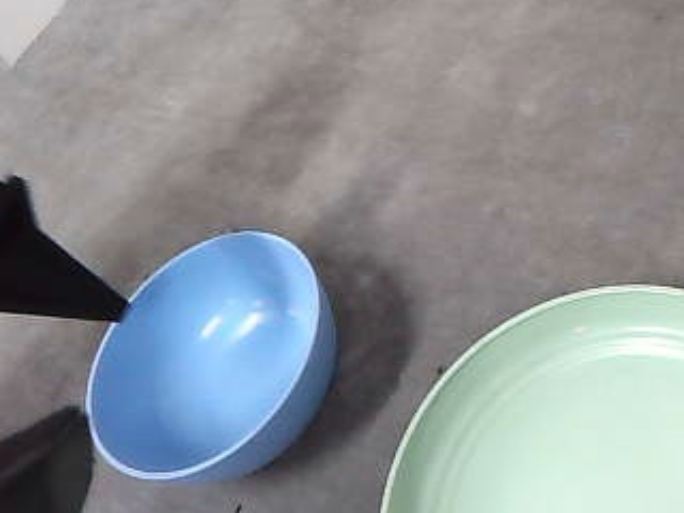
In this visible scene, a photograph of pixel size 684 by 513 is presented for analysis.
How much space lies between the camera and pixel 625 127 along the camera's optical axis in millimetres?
503

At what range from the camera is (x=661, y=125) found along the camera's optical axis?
49.1 centimetres

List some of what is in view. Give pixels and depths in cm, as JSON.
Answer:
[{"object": "plate", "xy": [610, 507], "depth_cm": 39.6}]

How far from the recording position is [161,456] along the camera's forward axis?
1.628ft

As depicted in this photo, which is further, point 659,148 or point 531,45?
point 531,45

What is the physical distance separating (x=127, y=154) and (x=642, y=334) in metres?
0.42

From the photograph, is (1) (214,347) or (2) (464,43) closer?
(1) (214,347)

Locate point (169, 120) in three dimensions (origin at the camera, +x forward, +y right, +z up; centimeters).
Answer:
(71.1, -12.4, 9.9)

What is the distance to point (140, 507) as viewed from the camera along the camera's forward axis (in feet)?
1.74

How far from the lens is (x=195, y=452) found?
506 mm

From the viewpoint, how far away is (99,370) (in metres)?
0.52

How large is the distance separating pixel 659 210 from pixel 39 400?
386 mm

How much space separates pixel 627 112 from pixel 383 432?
214 millimetres

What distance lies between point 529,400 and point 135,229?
32.5cm

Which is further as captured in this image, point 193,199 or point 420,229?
point 193,199

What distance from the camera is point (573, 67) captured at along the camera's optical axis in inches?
21.45

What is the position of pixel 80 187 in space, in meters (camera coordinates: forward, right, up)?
(0.717, -0.187, 0.051)

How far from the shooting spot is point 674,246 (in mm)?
450
